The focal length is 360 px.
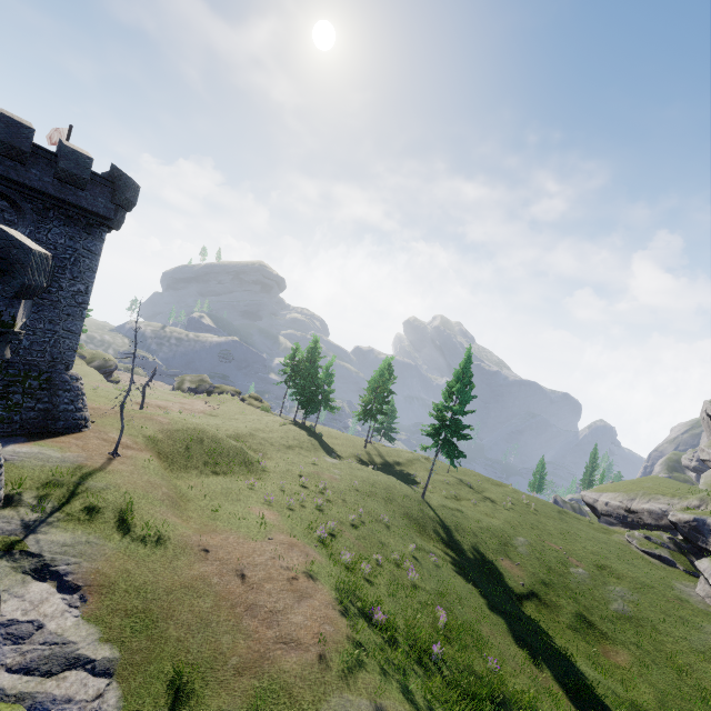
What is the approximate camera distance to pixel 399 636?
571 inches

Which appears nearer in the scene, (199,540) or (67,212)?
(199,540)

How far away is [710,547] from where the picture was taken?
35.5 meters

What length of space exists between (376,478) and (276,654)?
80.4 feet

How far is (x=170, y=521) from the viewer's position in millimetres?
15797

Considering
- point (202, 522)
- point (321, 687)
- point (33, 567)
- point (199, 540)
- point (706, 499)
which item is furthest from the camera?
point (706, 499)

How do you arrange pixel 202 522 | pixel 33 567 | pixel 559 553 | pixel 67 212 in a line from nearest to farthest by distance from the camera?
pixel 33 567
pixel 202 522
pixel 67 212
pixel 559 553

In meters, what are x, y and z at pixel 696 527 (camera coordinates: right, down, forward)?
(35.44, 17.86, 37.00)

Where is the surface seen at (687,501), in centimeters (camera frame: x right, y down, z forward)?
(3860, 1700, 4138)

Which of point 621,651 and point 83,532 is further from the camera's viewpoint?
point 621,651

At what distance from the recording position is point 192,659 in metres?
10.4

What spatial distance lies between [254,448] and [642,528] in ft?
157

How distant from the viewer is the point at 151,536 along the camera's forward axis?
14.4 meters

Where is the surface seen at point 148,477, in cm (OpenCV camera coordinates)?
(-1094, 642, 1877)

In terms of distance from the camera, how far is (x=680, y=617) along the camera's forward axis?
2688 centimetres

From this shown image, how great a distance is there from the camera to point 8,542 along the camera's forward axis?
1185 centimetres

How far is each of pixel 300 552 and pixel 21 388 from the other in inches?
701

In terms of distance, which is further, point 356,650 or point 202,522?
point 202,522

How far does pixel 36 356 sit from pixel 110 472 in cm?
887

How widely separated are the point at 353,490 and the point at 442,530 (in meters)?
8.27

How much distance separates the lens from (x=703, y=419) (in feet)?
224

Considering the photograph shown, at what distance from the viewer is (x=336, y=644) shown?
1152 centimetres

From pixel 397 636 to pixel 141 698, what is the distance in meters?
8.70
